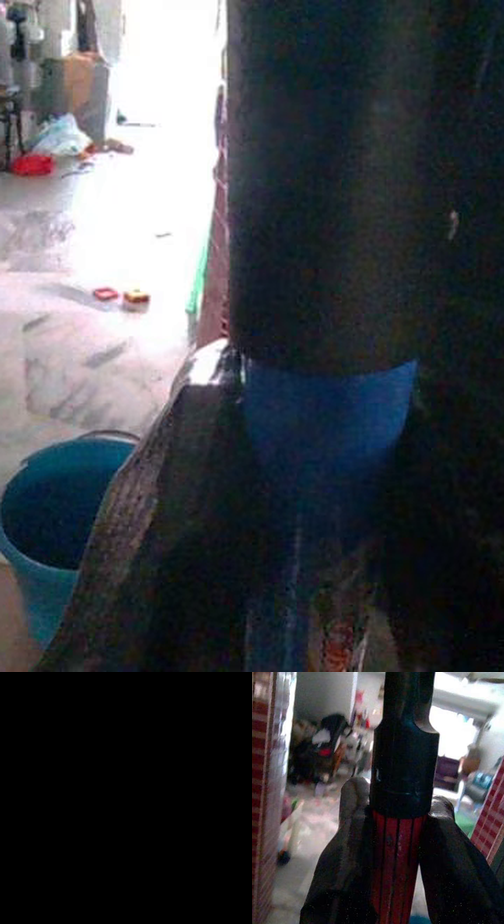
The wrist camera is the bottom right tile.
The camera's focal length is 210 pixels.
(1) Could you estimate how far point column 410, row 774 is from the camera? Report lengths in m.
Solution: 0.068m
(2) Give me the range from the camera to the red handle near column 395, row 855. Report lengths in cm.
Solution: 8.1cm
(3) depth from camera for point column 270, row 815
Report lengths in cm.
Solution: 76.4cm
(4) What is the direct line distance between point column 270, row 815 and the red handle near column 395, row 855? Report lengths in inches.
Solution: 31.0in
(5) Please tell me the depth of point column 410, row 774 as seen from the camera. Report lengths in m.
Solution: 0.068m
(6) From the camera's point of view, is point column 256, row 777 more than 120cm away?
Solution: nope
